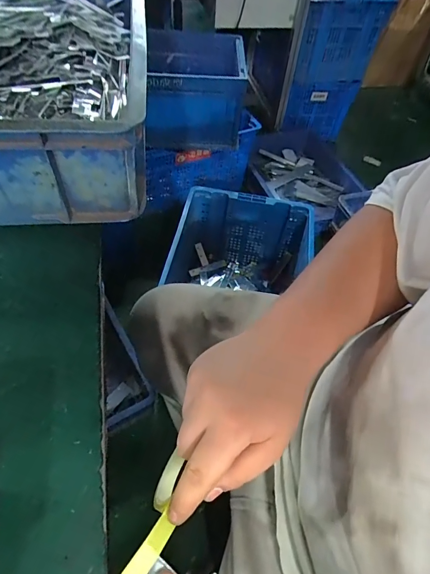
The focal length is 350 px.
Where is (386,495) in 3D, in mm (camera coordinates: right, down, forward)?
(118, 143, 241)

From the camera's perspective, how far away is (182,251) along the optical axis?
1.294 metres

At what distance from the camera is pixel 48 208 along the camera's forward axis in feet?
1.258

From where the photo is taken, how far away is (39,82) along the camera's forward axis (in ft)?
1.843

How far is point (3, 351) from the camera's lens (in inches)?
12.40

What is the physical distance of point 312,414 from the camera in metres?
0.351

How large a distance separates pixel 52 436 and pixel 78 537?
74 mm

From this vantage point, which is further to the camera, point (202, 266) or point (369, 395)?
point (202, 266)

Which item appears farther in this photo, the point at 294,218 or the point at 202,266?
the point at 202,266

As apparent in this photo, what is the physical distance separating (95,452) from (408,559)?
22.4 centimetres

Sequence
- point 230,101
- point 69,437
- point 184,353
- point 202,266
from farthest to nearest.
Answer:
1. point 202,266
2. point 230,101
3. point 184,353
4. point 69,437

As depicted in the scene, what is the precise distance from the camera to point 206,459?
0.711 feet

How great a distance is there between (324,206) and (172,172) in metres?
0.666

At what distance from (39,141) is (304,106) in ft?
6.066

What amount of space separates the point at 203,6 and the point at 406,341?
1.919 meters

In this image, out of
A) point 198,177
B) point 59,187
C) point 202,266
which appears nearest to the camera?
point 59,187

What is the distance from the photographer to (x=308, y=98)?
5.977 ft

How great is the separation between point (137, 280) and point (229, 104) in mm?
684

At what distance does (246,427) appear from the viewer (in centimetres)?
22.3

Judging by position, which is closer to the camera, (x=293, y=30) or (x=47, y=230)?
(x=47, y=230)

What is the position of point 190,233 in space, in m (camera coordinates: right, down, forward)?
(-0.089, -0.198, 1.287)

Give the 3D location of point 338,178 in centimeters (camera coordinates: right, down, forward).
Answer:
(60.1, -52.5, 169.8)

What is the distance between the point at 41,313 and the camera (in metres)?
0.345
